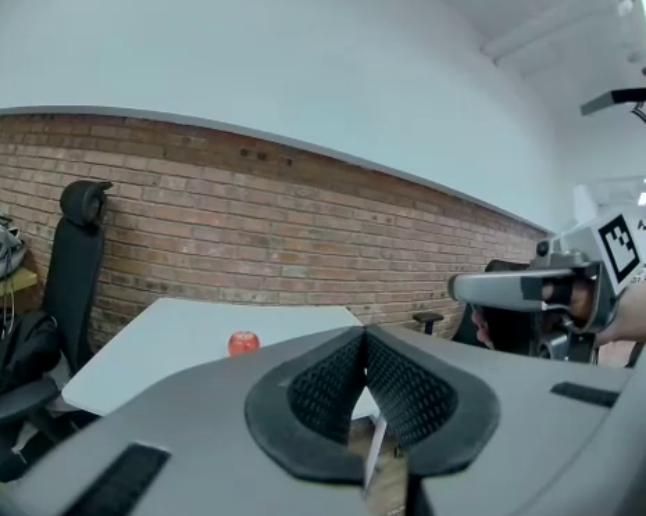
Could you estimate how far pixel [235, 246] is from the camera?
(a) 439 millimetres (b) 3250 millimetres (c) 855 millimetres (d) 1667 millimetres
c
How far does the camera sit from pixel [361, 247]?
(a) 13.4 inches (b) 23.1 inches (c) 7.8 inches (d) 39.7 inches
d
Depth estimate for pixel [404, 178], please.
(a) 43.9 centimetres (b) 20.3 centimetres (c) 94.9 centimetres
c
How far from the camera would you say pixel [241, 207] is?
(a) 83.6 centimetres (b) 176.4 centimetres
a
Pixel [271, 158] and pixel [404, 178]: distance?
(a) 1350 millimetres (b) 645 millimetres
b
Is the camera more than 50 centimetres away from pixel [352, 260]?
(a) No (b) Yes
b
